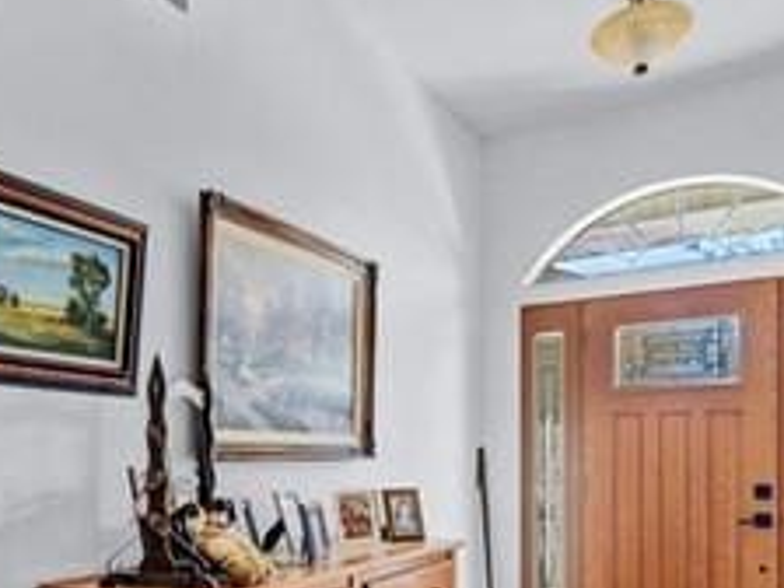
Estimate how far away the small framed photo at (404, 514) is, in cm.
324.6
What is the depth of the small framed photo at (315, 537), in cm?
260.4
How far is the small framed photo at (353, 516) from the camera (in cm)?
308.9
